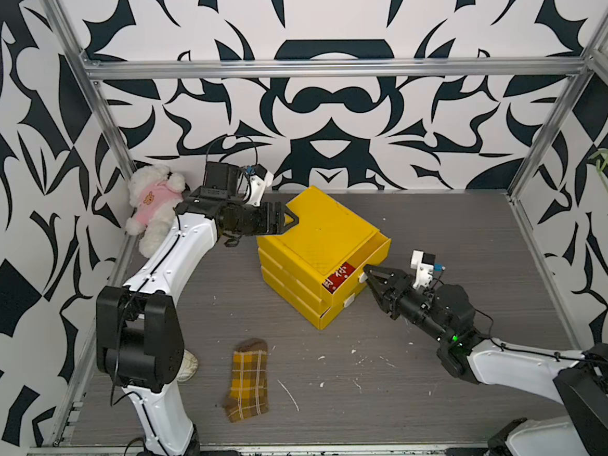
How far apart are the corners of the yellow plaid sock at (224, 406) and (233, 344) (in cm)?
13.1
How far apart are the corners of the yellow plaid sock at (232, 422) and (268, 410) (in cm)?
7.7
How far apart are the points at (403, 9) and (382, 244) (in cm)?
51.8
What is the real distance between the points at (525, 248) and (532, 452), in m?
0.655
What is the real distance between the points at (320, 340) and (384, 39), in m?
0.715
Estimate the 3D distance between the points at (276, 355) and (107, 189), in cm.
65.4
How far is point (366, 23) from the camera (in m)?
0.881
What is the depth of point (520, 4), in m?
0.850
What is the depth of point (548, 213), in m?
1.112
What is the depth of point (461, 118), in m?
1.079
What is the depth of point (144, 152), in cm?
114.0
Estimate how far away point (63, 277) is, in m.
0.901
